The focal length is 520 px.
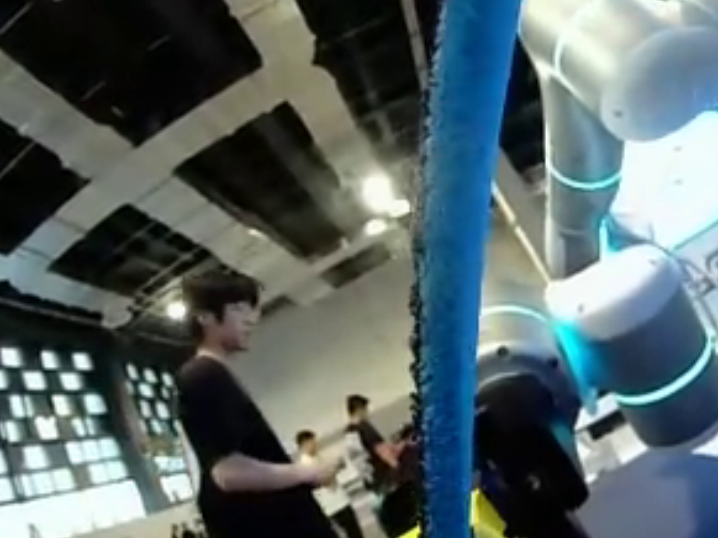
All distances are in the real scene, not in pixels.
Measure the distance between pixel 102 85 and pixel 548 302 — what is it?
5.784 meters

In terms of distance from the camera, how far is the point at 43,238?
19.362 feet

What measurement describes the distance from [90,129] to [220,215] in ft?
7.845

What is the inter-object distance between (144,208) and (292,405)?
3.573 metres

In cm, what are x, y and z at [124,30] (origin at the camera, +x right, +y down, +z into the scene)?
(-242.7, -240.0, 449.0)

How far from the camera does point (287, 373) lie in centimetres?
779.1

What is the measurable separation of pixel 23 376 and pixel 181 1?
5.941m

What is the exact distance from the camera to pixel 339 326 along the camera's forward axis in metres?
7.814

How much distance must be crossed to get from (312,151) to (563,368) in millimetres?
6725

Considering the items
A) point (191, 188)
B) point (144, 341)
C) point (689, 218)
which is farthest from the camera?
point (144, 341)

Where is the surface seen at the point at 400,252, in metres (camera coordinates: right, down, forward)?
(0.631, -0.243, 7.919)

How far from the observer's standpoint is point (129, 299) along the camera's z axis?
25.634ft

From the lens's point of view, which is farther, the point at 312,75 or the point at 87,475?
the point at 87,475

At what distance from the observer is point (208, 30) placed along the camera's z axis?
4.724 metres

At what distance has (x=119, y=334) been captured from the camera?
28.507ft

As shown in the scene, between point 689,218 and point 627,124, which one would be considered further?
point 689,218

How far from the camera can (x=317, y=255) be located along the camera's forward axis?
26.614 ft

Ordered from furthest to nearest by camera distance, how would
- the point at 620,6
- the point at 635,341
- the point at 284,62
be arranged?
the point at 284,62
the point at 620,6
the point at 635,341

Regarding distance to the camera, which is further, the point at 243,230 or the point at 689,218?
the point at 243,230

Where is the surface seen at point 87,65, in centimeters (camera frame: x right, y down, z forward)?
(-289.1, -214.6, 463.3)

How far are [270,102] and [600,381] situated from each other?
5.818m

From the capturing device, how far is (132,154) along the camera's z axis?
553.3 centimetres

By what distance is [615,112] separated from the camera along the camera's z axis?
370 mm
